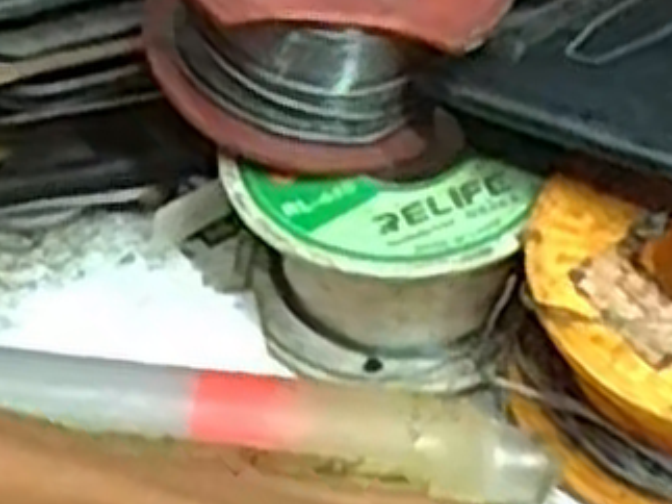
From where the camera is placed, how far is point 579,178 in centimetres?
22.8

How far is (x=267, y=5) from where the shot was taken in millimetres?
216

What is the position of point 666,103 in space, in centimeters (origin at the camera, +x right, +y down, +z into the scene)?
(4.6, -2.1, 22.2)

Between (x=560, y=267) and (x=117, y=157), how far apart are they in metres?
0.085

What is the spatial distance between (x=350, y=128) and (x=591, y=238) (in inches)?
1.59

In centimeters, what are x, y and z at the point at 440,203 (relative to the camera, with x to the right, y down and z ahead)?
(1.5, -0.7, 23.0)

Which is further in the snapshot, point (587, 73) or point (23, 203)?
point (23, 203)

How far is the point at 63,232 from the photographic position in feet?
0.867

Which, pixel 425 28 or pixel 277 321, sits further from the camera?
pixel 277 321

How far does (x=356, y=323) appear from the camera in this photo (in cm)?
24.3

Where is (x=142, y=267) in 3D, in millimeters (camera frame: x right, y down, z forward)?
(-32, 3, 261)

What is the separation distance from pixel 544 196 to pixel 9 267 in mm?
90

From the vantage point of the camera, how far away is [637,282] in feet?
0.712

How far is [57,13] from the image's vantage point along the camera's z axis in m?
0.244

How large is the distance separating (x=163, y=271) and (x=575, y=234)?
73 millimetres

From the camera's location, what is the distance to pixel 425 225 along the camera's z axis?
0.228 meters

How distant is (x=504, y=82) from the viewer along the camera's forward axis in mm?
228

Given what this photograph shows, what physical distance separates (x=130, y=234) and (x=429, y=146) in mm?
57

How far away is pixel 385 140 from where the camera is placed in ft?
0.776

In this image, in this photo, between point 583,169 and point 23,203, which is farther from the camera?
point 23,203
